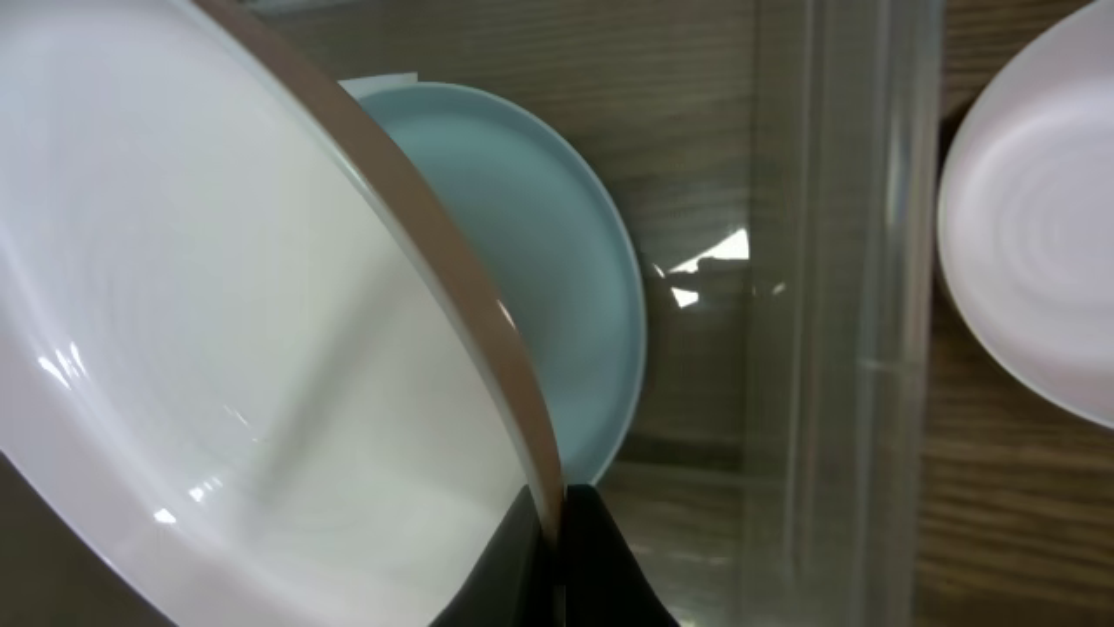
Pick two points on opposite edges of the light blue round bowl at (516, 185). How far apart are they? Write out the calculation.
True size: about 13.7 cm
Opposite edges: (449, 86), (631, 417)
Size in pixels = sqrt((631 - 449)^2 + (417 - 86)^2) = 378 px
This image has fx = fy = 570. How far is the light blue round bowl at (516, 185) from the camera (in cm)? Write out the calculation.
Depth = focal length * true size / size in pixels = 570 * 13.7 / 378 = 20.7 cm
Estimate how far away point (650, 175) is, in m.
0.227
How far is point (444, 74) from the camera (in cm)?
25.1
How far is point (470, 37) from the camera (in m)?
0.246
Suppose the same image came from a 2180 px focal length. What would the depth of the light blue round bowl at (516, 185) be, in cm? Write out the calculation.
Depth = focal length * true size / size in pixels = 2180 * 13.7 / 378 = 79.0 cm
